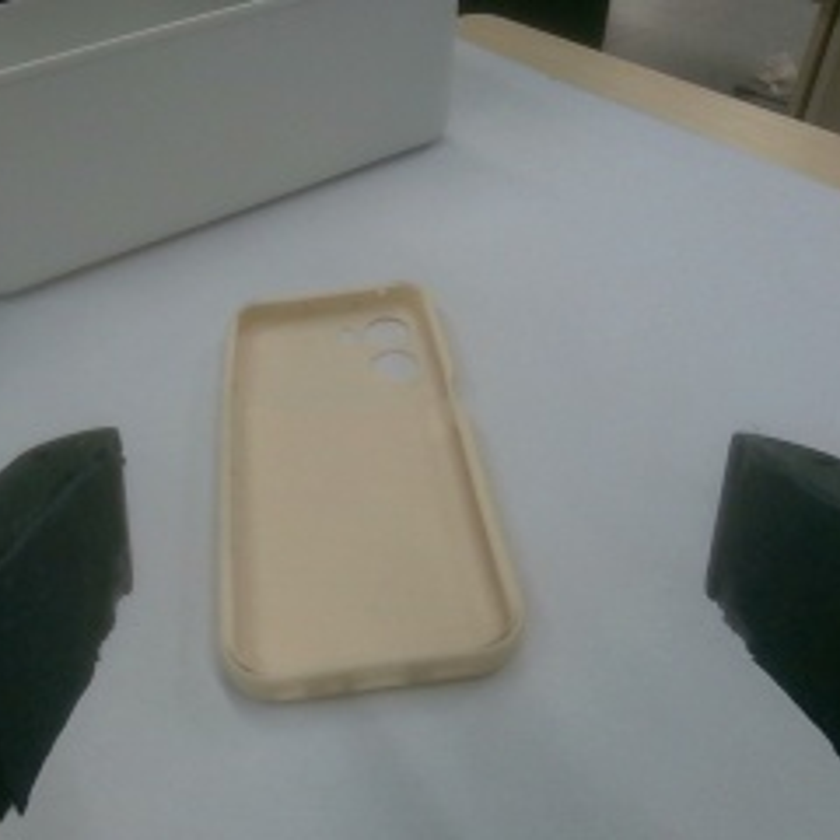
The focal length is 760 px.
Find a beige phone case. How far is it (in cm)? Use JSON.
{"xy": [369, 579], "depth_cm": 22.3}
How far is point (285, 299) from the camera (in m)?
0.312
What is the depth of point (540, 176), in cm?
38.6
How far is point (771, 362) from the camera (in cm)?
27.5
